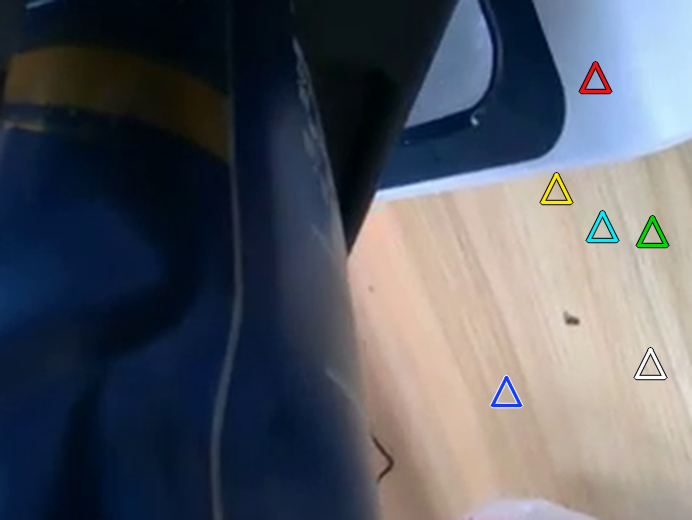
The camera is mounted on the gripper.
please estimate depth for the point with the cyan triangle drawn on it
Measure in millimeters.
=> roughly 232 mm
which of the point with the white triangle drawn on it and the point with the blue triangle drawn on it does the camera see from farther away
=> the point with the blue triangle drawn on it
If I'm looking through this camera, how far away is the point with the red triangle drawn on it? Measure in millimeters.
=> roughly 126 mm
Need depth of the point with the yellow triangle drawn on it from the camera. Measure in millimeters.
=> roughly 242 mm
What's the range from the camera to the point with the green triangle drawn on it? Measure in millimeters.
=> roughly 217 mm
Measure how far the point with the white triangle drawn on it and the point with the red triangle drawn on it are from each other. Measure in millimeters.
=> roughly 139 mm
